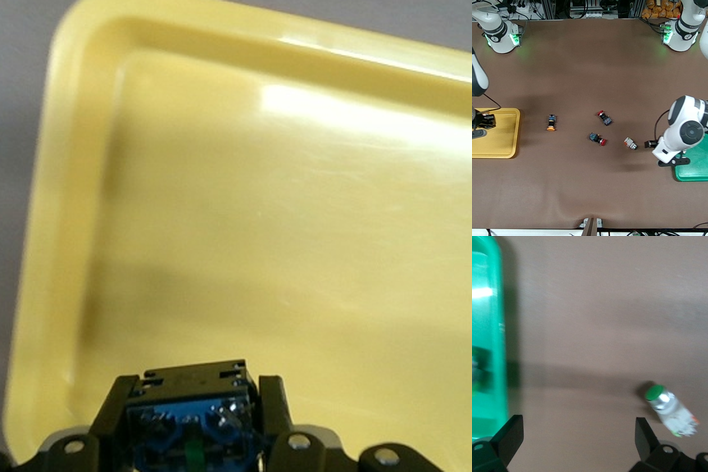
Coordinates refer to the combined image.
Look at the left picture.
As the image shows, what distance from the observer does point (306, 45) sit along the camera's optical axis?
0.702 feet

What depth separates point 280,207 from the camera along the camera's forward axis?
0.259 m

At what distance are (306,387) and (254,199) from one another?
0.362 feet

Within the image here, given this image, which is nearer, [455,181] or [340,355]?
[455,181]

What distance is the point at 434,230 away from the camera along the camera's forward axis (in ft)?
0.839

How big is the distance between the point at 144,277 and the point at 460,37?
20.1 centimetres

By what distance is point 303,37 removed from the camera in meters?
0.213

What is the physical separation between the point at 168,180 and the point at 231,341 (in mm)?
95

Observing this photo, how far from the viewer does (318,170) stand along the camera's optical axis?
0.830 ft

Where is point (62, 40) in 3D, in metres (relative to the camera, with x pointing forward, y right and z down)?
(0.219, -0.078, -0.088)

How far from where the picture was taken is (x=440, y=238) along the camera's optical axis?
0.257 m

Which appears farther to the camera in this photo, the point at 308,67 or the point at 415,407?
the point at 415,407

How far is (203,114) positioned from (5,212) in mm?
121

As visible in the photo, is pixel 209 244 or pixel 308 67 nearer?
pixel 308 67

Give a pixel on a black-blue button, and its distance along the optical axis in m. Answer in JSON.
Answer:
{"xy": [189, 425], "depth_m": 0.128}

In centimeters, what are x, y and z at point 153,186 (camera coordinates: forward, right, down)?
(26.0, -4.3, -2.6)

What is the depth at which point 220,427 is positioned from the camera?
5.04 inches

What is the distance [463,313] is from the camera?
0.264 m
